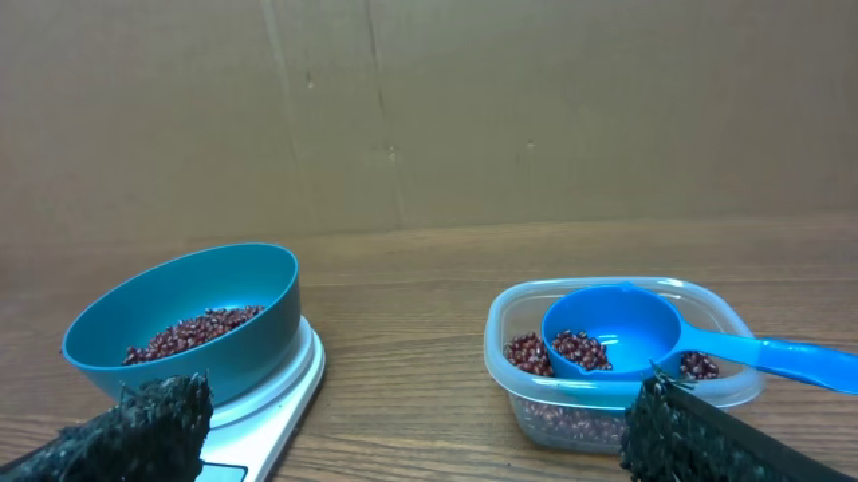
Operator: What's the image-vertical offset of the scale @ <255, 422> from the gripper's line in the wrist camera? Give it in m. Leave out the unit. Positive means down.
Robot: 0.180
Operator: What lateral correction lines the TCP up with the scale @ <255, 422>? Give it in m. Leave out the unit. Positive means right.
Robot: -0.124
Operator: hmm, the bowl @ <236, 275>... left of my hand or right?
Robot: left
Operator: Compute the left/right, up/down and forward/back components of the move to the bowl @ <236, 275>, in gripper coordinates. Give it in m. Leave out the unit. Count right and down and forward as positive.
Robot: [-0.181, 0.131, 0.287]
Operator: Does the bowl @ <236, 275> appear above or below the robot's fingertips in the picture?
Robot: above
